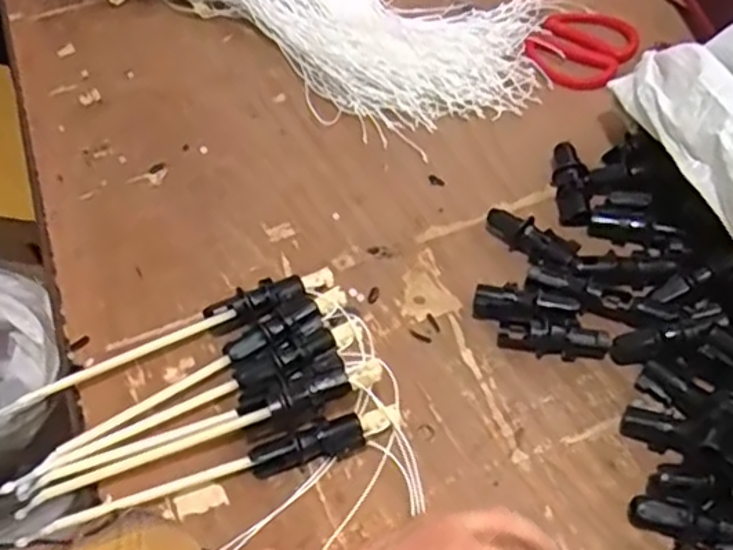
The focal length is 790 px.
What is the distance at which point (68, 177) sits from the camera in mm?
621

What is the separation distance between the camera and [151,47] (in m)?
0.715

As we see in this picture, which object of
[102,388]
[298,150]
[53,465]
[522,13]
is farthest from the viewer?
[522,13]

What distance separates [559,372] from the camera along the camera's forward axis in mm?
502

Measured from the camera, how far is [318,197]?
591 millimetres

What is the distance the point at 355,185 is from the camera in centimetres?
60.0

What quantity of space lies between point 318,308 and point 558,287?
0.158 metres

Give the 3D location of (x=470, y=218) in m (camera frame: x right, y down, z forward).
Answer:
(0.076, -0.041, 0.580)

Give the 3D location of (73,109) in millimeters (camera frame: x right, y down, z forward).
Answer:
(-247, -140, 665)

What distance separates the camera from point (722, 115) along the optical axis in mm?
474

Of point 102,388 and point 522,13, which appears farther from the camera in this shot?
point 522,13

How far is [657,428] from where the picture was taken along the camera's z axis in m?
0.461

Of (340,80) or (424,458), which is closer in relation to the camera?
(424,458)

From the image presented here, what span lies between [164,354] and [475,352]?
7.96 inches

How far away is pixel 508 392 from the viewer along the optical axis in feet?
1.621

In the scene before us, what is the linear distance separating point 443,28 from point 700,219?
271mm

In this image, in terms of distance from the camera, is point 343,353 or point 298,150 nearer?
point 343,353

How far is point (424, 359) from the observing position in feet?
1.676

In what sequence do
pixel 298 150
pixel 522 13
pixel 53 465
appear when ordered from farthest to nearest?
pixel 522 13, pixel 298 150, pixel 53 465

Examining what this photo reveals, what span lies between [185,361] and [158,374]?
1.9 cm

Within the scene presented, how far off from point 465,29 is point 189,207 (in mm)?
275

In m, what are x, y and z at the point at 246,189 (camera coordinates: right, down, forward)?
(-0.092, -0.065, 0.601)

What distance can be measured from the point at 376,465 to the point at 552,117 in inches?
12.72
